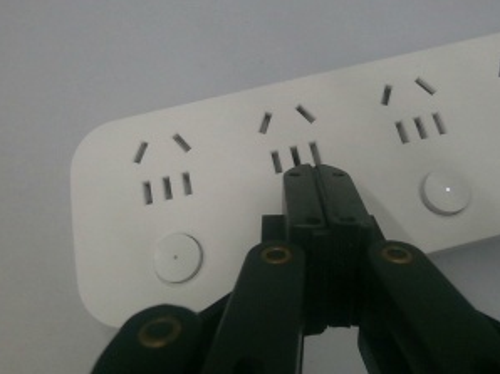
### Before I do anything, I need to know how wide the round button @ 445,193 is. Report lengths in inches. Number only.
0.6

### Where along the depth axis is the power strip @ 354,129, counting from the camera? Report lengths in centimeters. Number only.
11.7

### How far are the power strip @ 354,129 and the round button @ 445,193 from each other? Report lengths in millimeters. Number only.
33

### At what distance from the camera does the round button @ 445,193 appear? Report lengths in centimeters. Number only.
10.9

